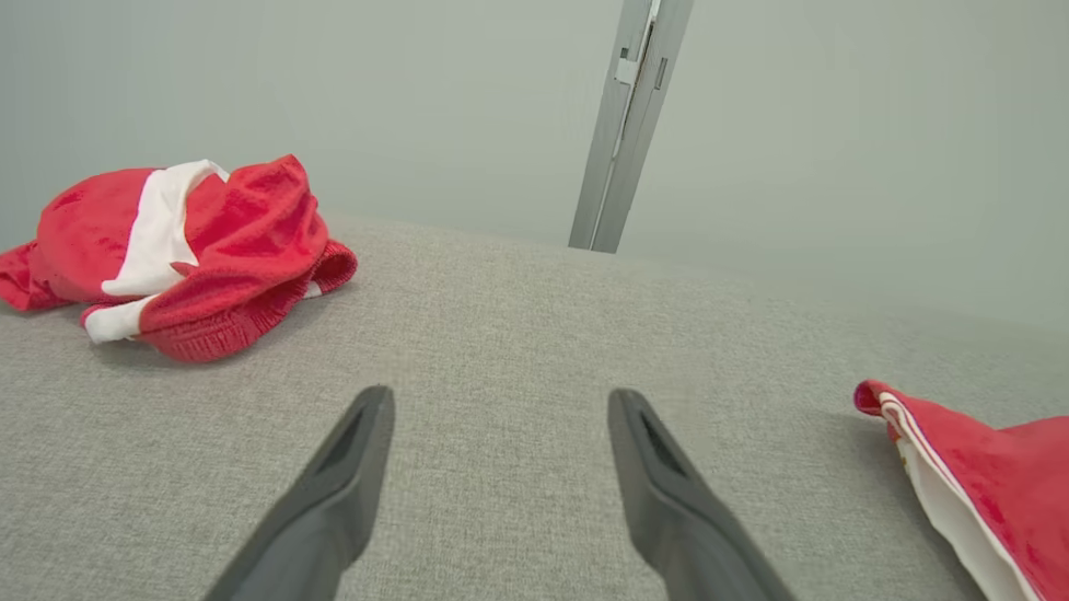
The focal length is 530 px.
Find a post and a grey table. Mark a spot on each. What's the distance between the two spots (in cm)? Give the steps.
Post: pixel (622, 122), depth ≈ 68.0 cm
Grey table: pixel (496, 319), depth ≈ 32.9 cm
Gap in the image plane ≈ 33.4 cm
Depth gap = 68.0 − 32.9 = 35.1 cm
Total distance = √(gap in the image plane² + depth gap²) = √(33.4² + 35.1²) = 48.5 cm
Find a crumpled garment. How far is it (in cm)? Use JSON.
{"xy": [222, 241], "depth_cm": 26.7}
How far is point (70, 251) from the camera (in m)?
0.28
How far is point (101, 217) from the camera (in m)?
0.30
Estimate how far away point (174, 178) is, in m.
0.31
